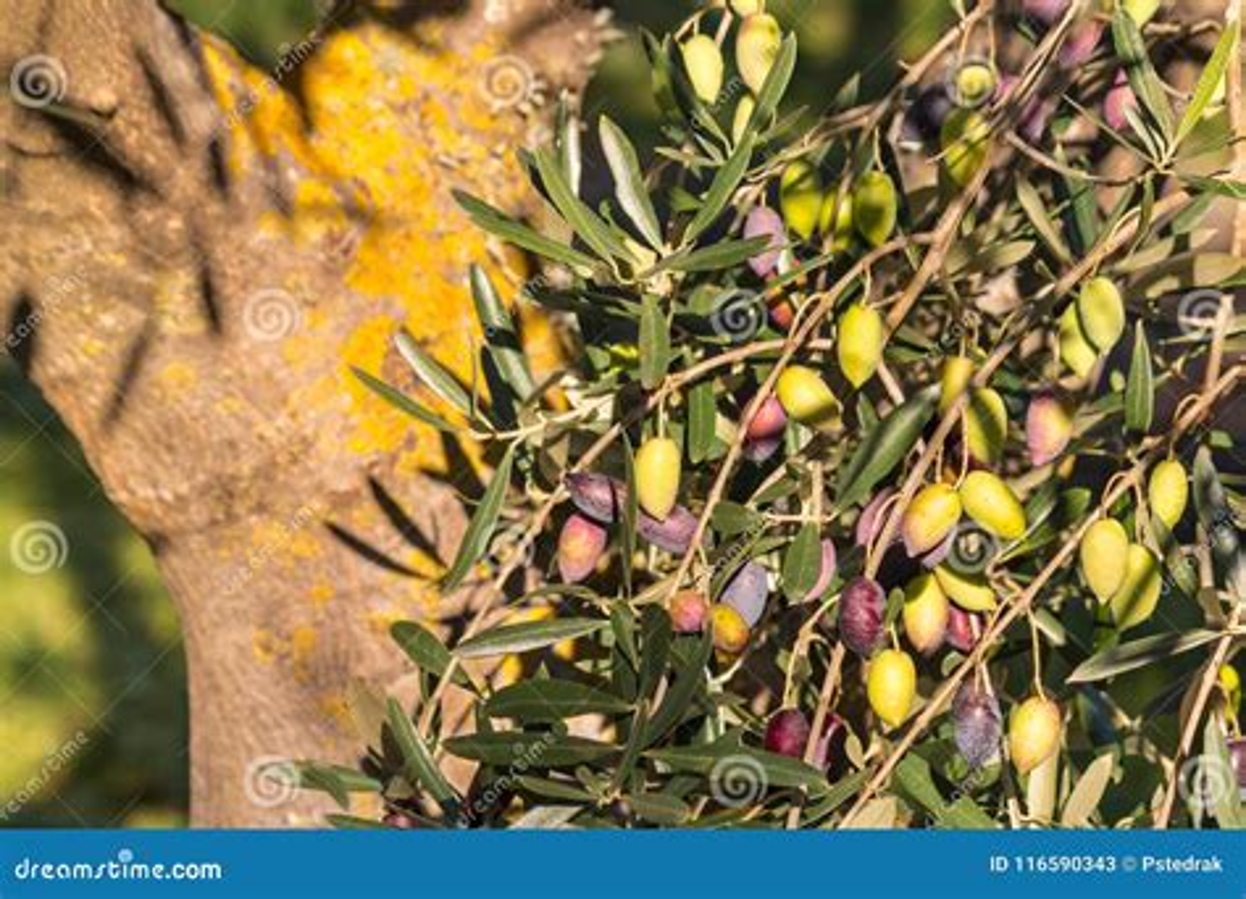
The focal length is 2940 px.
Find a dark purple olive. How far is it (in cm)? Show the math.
Position in the image: (976, 724)
Opposite edges: (971, 679), (981, 766)
Size in the image = sqrt((981 - 971)^2 + (766 - 679)^2) = 88 px
Actual size: about 2.2 cm
Depth = focal length * actual size / size in the image = 2940 * 2.2 / 88 = 73.5 cm
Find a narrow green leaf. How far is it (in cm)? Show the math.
Position in the image: (527, 637)
Opposite edges: (456, 650), (605, 621)
Size in the image = sqrt((605 - 456)^2 + (650 - 621)^2) = 152 px
Actual size: about 4.0 cm
Depth = focal length * actual size / size in the image = 2940 * 4.0 / 152 = 77.4 cm
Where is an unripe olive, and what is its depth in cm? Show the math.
Position in the image: (860, 343)
Opposite edges: (858, 385), (863, 303)
Size in the image = sqrt((863 - 858)^2 + (385 - 303)^2) = 82 px
Actual size: about 2.1 cm
Depth = focal length * actual size / size in the image = 2940 * 2.1 / 82 = 75.3 cm
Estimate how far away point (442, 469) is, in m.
0.87
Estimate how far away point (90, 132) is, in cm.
84.8
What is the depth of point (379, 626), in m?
0.87
